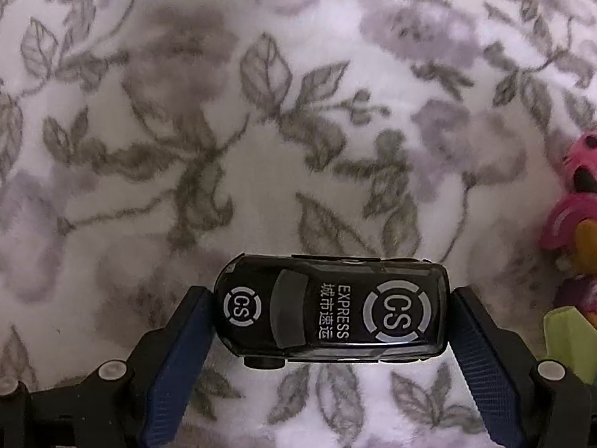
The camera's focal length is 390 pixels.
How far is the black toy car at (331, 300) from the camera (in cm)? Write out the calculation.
Real size ≈ 3.0 cm
Opposite edges: (331, 256), (331, 363)
Size in pixels = 363 - 256 = 107 px
Distance = focal length × real size / size in pixels = 390 × 3.0 / 107 = 10.9 cm
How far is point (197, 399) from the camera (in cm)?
13.8
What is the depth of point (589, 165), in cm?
16.2
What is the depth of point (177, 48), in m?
0.185
